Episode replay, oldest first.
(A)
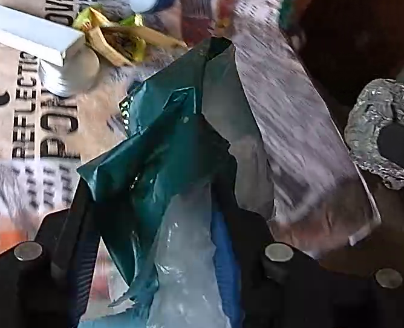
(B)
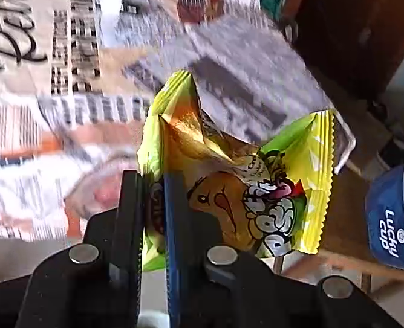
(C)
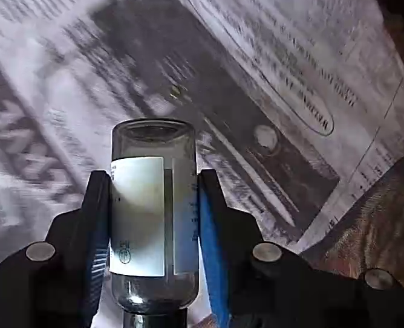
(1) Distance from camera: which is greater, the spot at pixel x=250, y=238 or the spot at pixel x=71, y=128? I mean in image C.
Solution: the spot at pixel x=71, y=128
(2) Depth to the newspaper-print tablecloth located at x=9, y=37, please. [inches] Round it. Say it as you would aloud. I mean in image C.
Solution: seven inches
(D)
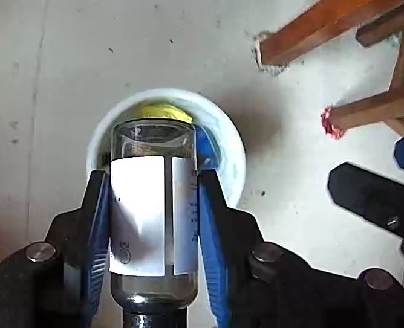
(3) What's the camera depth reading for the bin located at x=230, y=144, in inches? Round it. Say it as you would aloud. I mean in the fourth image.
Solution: seventeen inches
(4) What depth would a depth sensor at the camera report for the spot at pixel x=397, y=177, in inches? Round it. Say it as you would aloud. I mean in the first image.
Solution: seven inches
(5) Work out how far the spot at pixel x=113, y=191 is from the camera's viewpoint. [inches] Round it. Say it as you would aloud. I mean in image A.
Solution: four inches
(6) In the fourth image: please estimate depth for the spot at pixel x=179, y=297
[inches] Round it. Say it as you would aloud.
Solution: four inches
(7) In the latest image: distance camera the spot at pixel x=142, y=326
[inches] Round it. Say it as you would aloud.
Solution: four inches
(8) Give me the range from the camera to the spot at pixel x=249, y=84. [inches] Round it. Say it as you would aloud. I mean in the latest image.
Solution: twenty-five inches
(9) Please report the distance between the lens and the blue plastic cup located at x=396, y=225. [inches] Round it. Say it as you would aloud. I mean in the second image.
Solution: six inches
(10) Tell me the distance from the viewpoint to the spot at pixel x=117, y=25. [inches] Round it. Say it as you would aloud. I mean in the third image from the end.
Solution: twenty-two inches
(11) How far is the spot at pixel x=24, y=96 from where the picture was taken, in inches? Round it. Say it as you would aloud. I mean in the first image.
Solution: fourteen inches
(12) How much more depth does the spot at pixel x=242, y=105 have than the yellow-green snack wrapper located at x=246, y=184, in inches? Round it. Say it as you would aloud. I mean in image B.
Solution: fifteen inches
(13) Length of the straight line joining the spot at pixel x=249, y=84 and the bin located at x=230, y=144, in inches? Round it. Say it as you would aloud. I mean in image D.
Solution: nine inches
